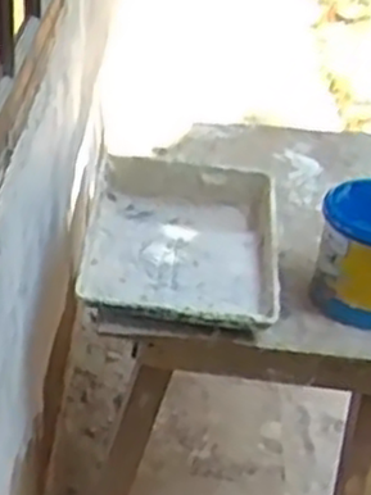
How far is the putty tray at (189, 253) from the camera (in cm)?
138.8
